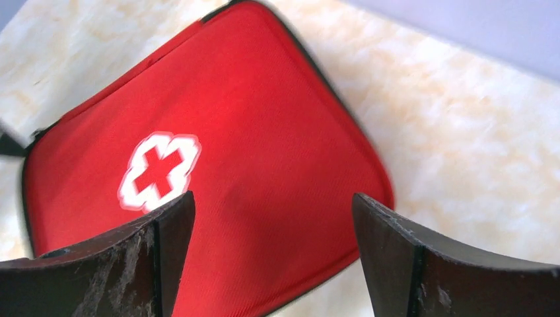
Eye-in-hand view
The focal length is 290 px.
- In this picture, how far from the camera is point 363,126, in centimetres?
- I'd estimate 27.4 centimetres.
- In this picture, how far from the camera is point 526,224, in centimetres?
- I'd estimate 22.1 centimetres.
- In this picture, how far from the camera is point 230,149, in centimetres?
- I'd estimate 18.7 centimetres.
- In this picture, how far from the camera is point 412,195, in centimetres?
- I'd estimate 24.8 centimetres.
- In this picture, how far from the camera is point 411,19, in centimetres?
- I'd estimate 28.4 centimetres.
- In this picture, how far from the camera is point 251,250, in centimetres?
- I'd estimate 16.5 centimetres.
